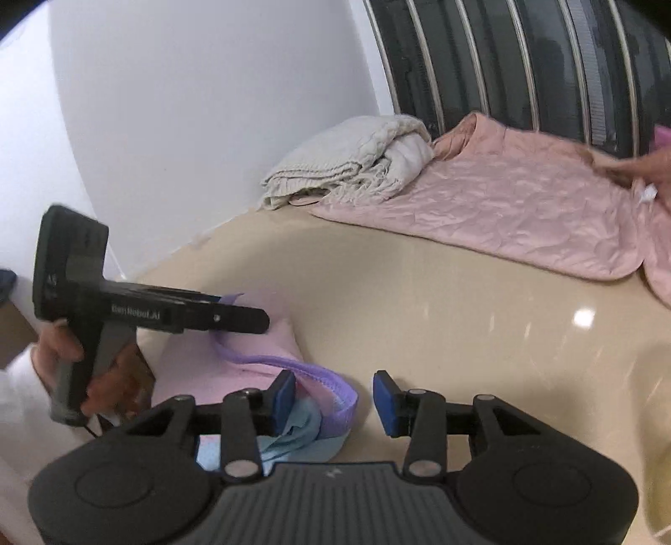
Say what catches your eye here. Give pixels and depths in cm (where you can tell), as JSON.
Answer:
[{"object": "table", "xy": [461, 315], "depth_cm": 22.4}, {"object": "purple band", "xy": [331, 390]}]

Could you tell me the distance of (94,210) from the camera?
0.441 meters

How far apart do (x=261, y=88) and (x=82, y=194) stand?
471 mm

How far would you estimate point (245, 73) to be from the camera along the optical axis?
0.561m

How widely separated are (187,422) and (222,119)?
2.280 feet

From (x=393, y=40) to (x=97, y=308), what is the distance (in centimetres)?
100.4

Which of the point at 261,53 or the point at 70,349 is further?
the point at 261,53

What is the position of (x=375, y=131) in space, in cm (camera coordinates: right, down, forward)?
(7.5, -32.2, 51.5)

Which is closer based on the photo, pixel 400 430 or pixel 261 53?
pixel 400 430

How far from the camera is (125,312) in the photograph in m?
0.162

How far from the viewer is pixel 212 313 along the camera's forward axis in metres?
0.194

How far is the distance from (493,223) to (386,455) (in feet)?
0.960

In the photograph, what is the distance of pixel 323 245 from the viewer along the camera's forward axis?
0.396 metres

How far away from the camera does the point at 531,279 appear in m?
0.234

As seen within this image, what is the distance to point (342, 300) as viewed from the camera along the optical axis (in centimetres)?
28.1

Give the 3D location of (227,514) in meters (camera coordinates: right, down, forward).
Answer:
(-0.018, 0.035, 0.041)

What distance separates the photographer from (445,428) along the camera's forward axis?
7.4 centimetres
